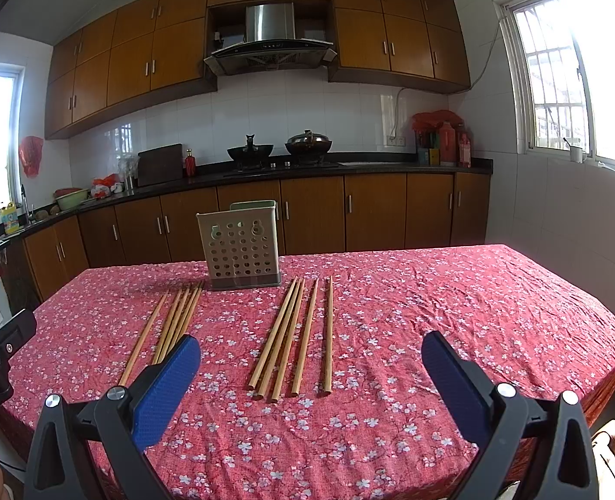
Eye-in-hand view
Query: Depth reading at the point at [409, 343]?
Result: 0.303 m.
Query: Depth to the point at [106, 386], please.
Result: 0.225 m.
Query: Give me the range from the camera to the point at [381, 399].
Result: 0.225 m.
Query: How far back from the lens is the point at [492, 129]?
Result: 1.495 m.
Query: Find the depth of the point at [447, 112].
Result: 1.837 m.
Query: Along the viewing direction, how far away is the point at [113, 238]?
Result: 1.496 m.
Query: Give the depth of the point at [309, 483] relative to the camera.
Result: 0.147 m.
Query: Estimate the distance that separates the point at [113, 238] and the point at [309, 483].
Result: 1.922 m.
